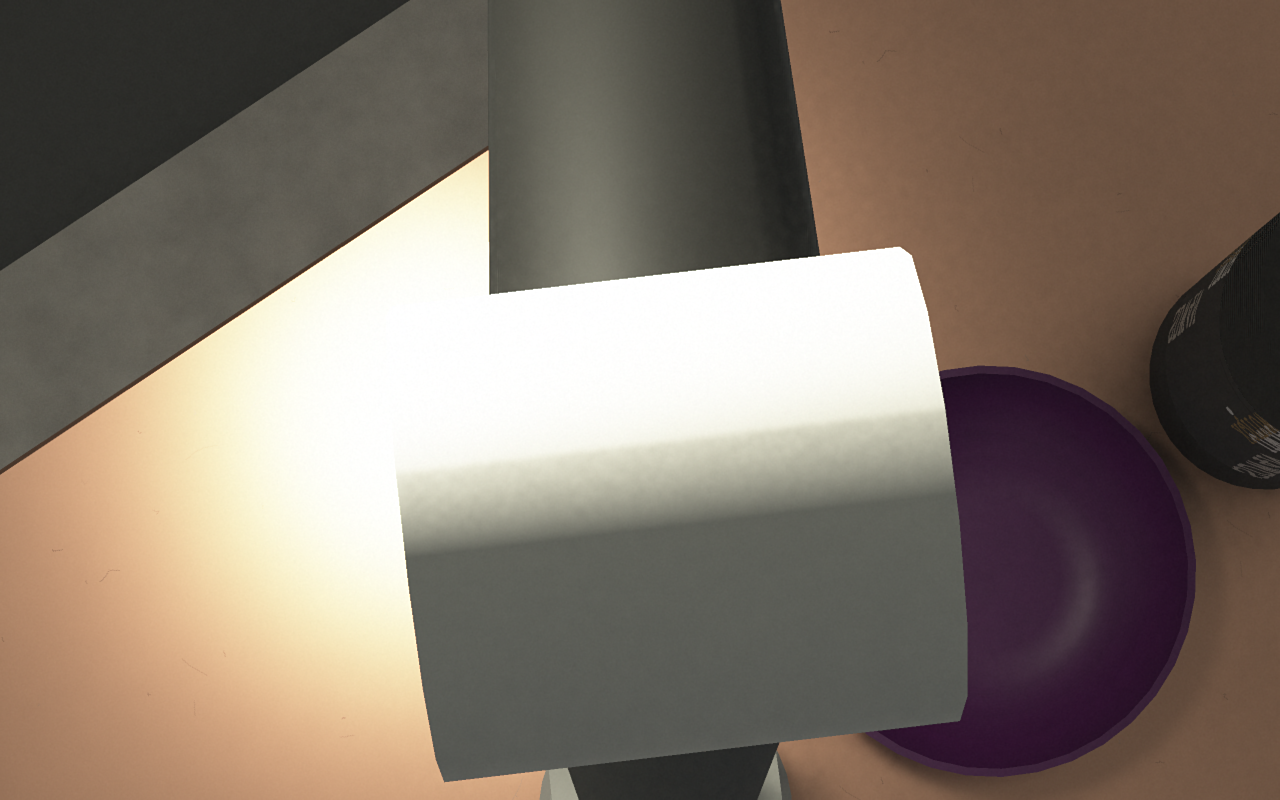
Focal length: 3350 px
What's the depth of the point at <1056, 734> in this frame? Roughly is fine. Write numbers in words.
Four feet.
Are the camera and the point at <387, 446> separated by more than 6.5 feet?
No.
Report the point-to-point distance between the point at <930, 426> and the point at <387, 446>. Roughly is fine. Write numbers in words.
Three feet.
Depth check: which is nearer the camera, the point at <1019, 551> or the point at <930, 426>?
The point at <930, 426>.
